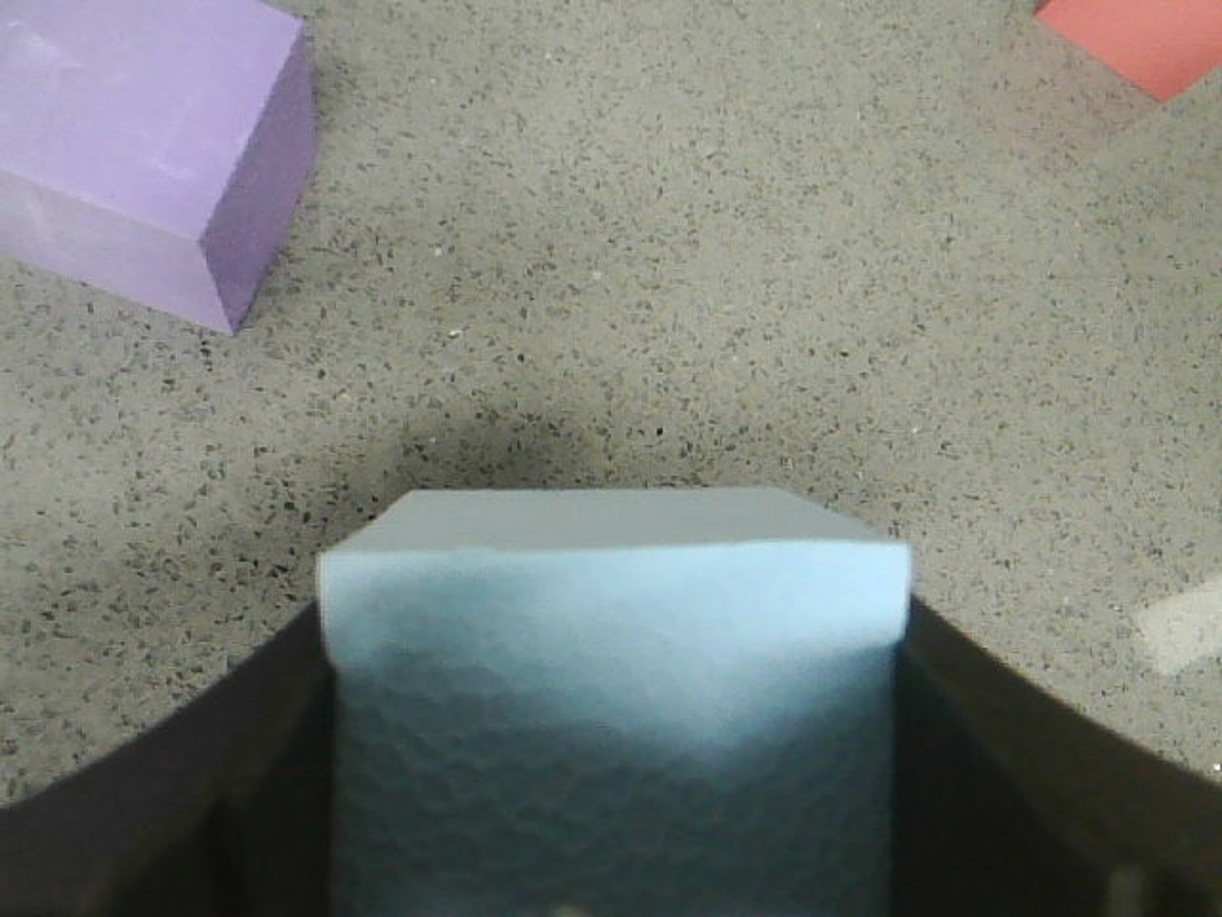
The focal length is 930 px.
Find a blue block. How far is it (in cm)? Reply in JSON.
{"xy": [617, 696], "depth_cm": 9.2}
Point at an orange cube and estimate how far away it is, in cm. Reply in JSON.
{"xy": [1159, 42], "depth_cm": 34.5}
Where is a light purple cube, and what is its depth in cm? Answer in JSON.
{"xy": [159, 115], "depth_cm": 19.9}
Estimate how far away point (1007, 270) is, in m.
0.33
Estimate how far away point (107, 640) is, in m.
0.23
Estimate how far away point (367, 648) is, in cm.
9.1
